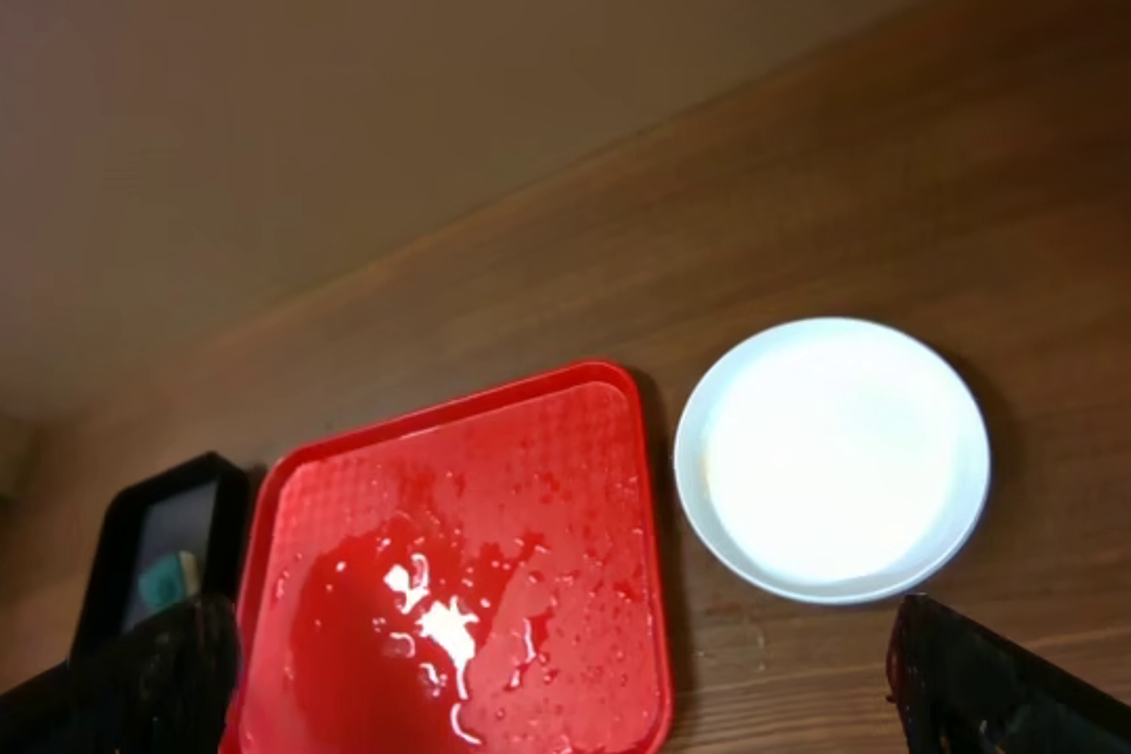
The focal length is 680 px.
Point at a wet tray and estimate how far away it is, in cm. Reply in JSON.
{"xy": [451, 608], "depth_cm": 52.9}
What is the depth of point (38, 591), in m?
0.809
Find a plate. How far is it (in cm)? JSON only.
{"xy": [832, 440], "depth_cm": 44.6}
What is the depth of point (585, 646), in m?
0.466
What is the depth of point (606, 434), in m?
0.532
